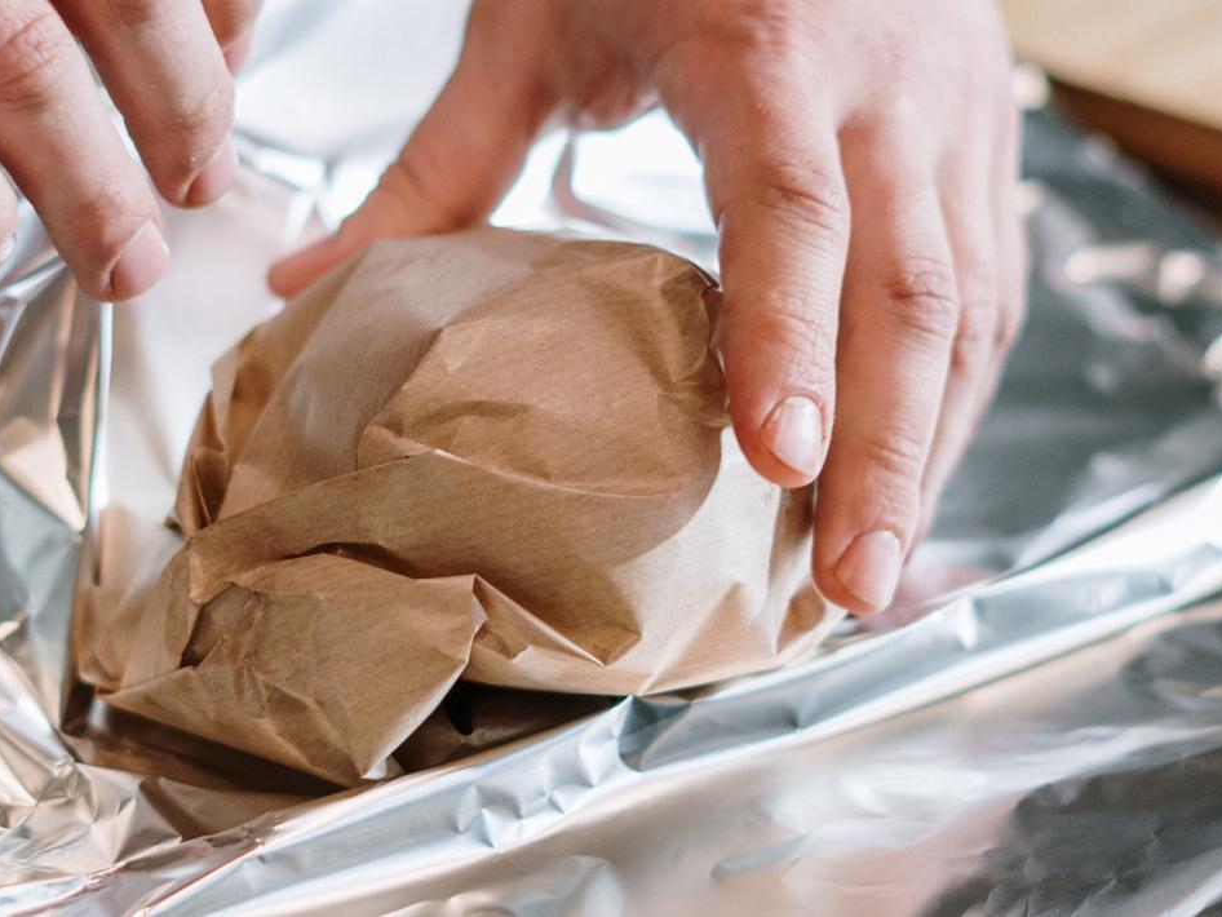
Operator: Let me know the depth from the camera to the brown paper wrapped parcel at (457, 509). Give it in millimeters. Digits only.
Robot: 418
